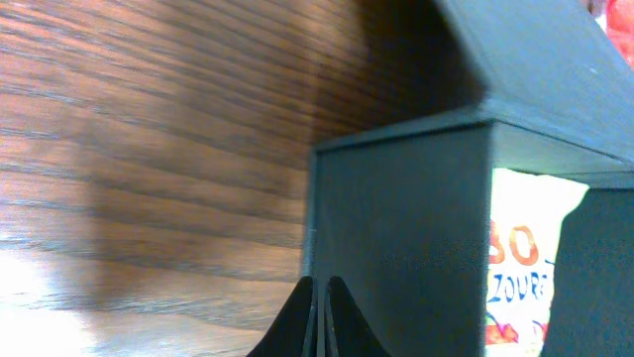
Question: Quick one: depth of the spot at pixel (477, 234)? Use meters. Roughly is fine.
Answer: about 0.07 m

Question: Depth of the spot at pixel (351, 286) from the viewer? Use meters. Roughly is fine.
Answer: about 0.11 m

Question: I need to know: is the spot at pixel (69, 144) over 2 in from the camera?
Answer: yes

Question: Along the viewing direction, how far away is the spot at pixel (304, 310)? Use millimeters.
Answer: about 71 mm

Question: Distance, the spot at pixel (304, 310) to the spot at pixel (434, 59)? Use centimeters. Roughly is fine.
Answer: about 16 cm

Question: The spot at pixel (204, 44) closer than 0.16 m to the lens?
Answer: yes

